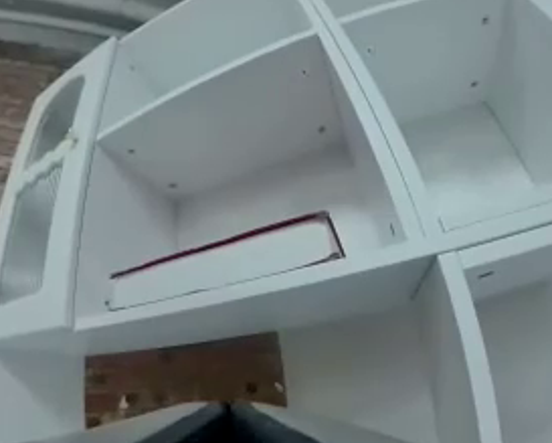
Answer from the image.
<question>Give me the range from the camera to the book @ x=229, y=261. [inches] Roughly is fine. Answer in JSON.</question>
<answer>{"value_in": 12}</answer>
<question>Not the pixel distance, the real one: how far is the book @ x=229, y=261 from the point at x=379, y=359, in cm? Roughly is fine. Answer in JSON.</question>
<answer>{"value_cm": 68}</answer>
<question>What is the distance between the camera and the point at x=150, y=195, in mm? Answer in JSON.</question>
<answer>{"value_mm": 605}</answer>
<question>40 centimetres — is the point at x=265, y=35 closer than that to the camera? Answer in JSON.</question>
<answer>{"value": false}</answer>
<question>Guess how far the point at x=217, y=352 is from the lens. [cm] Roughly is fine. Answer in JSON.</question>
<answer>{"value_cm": 92}</answer>
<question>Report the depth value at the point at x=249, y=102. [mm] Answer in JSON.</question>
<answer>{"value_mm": 488}</answer>
